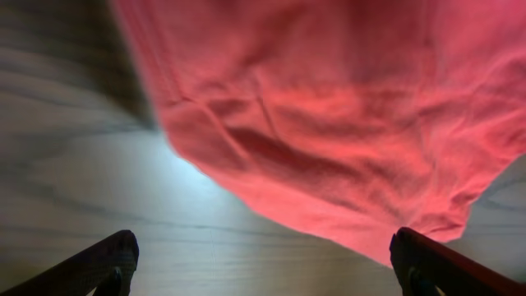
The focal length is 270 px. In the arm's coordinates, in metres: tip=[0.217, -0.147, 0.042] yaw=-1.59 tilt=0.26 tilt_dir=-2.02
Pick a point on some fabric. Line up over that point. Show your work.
Fabric: at (339, 104)
Where the gripper would land: (242, 170)
Error right in the picture ≈ 0.051 m
Error up in the picture ≈ 0.027 m
Picture right, in the arm's axes = (cos(yaw), sin(yaw)) = (cos(-1.59), sin(-1.59)) = (-0.019, -1.000)
Picture up, in the arm's axes = (-sin(yaw), cos(yaw)) = (1.000, -0.019)
Move = error right · picture right + error up · picture up = 0.051 · (-0.019, -1.000) + 0.027 · (1.000, -0.019) = (0.026, -0.052) m
New position = tip + move = (0.217, -0.147) + (0.026, -0.052) = (0.243, -0.199) m
Distance to move = √(0.026² + (-0.052)²) = 0.058 m
Lined up before moving (within 0.02 m)? 0.058 ≥ 0.02, so no
